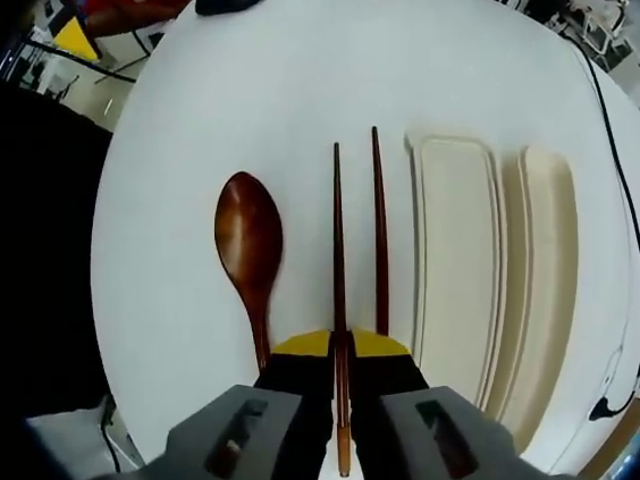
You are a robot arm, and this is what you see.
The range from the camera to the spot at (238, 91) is 14.0 cm.
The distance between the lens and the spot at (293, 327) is 12.6 cm.
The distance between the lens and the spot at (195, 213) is 13.7 cm.
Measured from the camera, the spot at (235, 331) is 13.0 cm away.
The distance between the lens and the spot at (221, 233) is 12.3 cm.
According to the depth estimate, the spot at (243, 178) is 11.8 cm from the camera.
